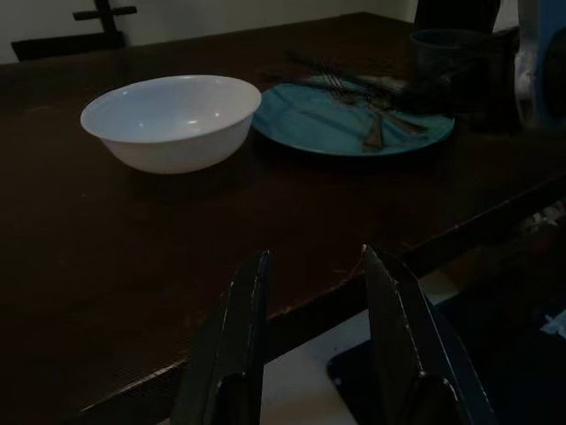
How much distance separates the camera from the spot at 49,328? Reply in plain English. The spot at 49,328 is at a depth of 0.190 metres.
How much distance separates the camera from the spot at 398,243? Reply in plain English. The spot at 398,243 is at a depth of 0.234 metres.
How much distance separates the camera from the spot at 234,220? Reply in plain English. The spot at 234,220 is at a depth of 0.260 metres.
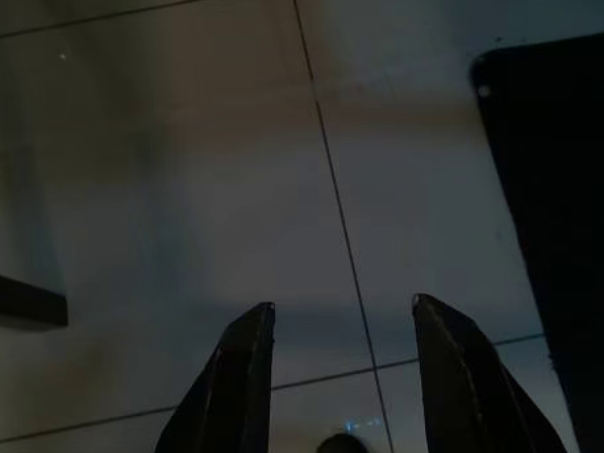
How much distance separates the camera from the spot at 354,200? Reply in plain English. The spot at 354,200 is at a depth of 0.680 metres.
How much distance separates the camera from the spot at 421,277? Reply in plain English. The spot at 421,277 is at a depth of 0.654 metres.
How much distance separates the camera from the spot at 267,29? Reply in plain English. The spot at 267,29 is at a depth of 0.766 metres.
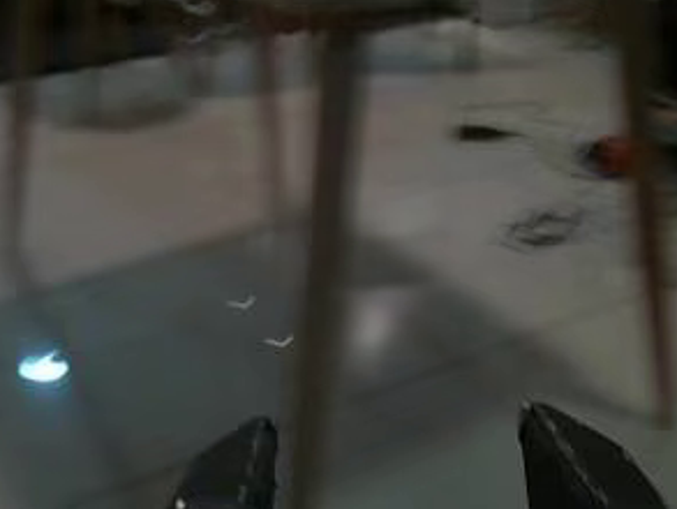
How much distance separates the camera from the spot at 555,431? Reply in plain English. The spot at 555,431 is at a depth of 0.097 metres.
How much distance separates the camera from the spot at 331,100? Reply in plain English. The spot at 331,100 is at a depth of 0.804 metres.
How much distance separates the camera from the spot at 525,436? Reply in plain English. The spot at 525,436 is at a depth of 0.108 metres.
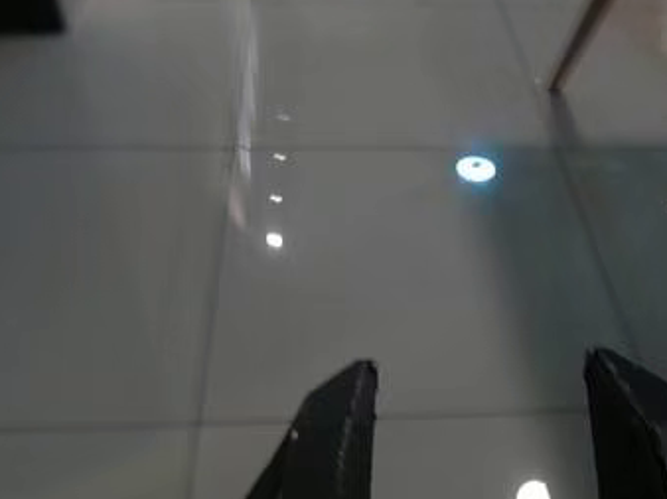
How much distance separates the camera from the spot at 176,288? Reply in plain English. The spot at 176,288 is at a depth of 1.000 metres.
How much distance separates the camera from the spot at 135,427? Reply in plain English. The spot at 135,427 is at a depth of 0.862 metres.
How much distance separates the camera from the spot at 630,308? Reply in plain English. The spot at 630,308 is at a depth of 0.984 metres.
